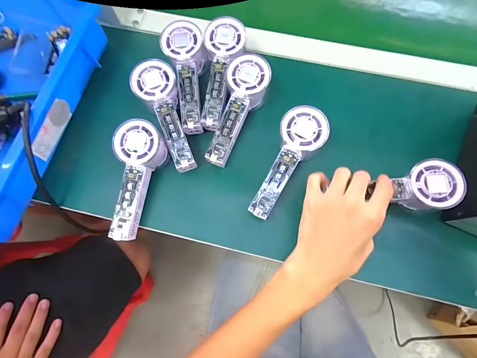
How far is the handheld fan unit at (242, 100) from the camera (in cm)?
38.7
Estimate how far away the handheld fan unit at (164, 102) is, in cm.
38.3
